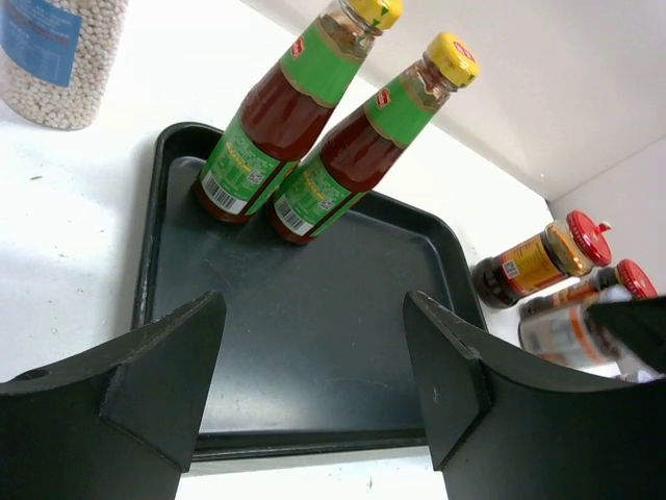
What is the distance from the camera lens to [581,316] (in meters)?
0.353

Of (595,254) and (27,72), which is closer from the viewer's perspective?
(27,72)

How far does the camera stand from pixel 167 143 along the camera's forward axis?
0.291m

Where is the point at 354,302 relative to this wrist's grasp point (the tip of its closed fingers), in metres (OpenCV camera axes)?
(0.030, 0.024, 0.208)

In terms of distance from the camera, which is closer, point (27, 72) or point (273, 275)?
point (27, 72)

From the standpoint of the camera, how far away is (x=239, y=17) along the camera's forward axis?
470 mm

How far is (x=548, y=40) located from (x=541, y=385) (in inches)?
26.14

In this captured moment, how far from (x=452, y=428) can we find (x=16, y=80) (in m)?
0.297

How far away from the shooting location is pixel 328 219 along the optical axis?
31.9cm

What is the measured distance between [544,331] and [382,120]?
259 mm

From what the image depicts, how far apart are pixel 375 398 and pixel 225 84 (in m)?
0.320

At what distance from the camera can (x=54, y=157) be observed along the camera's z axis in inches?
10.17

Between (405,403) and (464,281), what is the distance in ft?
0.561

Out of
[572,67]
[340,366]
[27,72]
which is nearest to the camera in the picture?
[27,72]

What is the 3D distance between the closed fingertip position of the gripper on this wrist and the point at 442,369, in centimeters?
6.1

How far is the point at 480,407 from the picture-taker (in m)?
0.075

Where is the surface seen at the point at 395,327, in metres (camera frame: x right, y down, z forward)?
(0.065, 0.066, 0.374)

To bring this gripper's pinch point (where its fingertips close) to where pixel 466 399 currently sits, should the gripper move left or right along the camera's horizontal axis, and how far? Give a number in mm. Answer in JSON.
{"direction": "right", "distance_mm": 34}

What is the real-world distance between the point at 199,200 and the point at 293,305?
0.107 meters

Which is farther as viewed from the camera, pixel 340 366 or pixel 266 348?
pixel 340 366

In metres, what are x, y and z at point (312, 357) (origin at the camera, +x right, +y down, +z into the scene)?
(-0.010, 0.076, 0.303)

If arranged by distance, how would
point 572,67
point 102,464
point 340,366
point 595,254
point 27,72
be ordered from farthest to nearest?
point 572,67 > point 595,254 > point 340,366 > point 27,72 > point 102,464

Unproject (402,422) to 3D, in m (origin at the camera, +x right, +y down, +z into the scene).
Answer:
(0.061, 0.133, 0.323)

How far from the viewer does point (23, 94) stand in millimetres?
246

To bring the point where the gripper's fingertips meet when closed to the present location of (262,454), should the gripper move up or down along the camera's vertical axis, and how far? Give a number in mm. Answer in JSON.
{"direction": "down", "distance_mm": 94}

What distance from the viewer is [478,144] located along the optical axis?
2.376ft

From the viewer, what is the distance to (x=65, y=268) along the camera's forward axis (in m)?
0.231
